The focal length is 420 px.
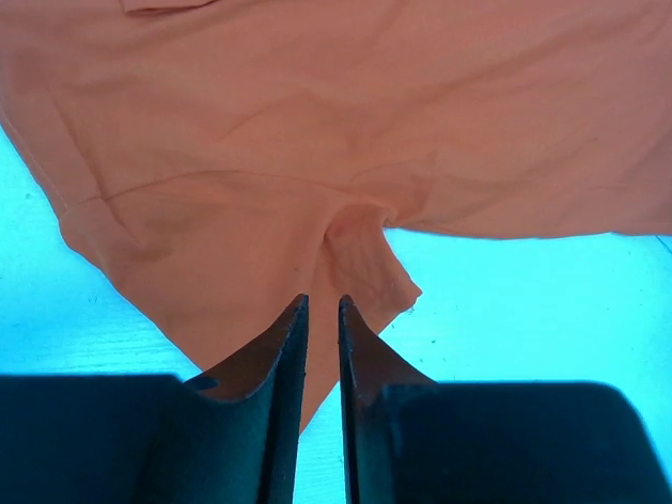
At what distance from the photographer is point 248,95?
25.8 centimetres

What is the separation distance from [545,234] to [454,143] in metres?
0.10

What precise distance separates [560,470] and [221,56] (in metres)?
0.28

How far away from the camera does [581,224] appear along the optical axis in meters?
0.32

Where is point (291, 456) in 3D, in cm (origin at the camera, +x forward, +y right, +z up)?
(11.5, -1.2, -5.7)

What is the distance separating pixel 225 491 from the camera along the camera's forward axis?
0.200 feet

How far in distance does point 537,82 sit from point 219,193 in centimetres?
24.5

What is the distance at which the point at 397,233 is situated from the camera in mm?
284

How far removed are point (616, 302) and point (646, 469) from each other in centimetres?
36.2

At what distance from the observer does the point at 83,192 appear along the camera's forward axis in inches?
9.32

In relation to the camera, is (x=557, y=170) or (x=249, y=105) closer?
(x=249, y=105)

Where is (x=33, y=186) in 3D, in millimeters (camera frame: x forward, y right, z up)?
(232, -168, 36)

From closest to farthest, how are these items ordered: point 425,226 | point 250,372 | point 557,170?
point 250,372
point 425,226
point 557,170

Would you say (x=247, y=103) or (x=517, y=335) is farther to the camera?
(x=517, y=335)

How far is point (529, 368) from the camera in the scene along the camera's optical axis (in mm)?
309

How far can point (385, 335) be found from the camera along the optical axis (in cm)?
28.0

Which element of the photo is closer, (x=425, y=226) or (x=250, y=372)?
(x=250, y=372)

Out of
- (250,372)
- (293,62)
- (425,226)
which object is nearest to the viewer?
(250,372)

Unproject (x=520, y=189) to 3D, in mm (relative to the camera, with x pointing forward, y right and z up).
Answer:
(304, 137, 46)

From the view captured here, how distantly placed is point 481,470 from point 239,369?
6.3cm

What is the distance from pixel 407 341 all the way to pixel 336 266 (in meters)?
0.07

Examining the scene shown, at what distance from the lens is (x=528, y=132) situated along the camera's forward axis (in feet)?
1.00

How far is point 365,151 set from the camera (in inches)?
10.87
